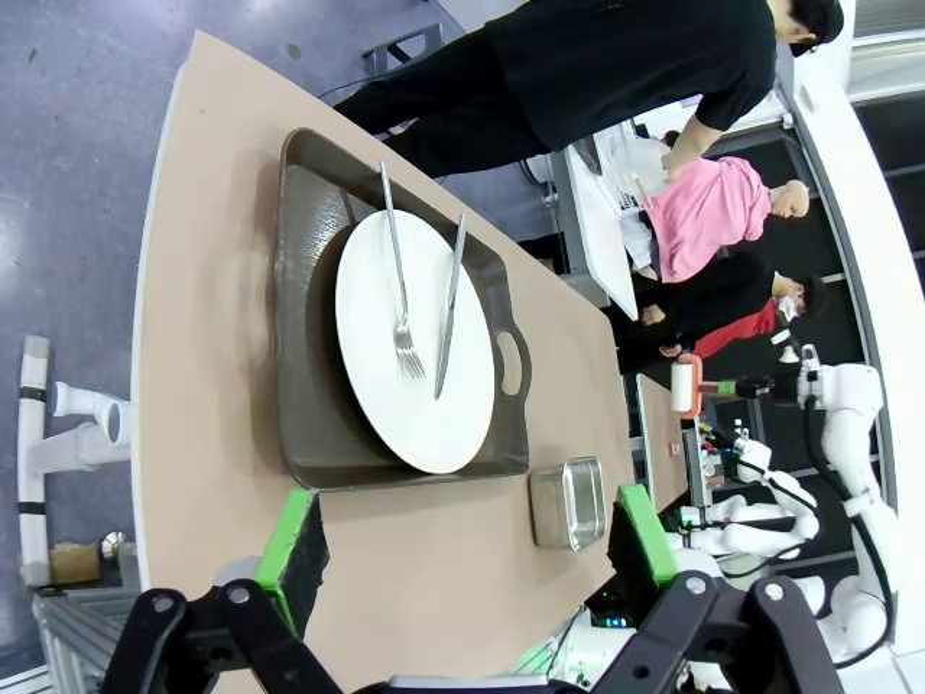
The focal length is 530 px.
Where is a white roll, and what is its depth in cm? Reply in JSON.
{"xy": [682, 372], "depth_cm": 104.8}
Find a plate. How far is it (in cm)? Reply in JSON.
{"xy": [435, 434], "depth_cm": 49.1}
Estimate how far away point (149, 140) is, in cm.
101.7
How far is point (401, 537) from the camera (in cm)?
44.1
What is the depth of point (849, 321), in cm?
283.2
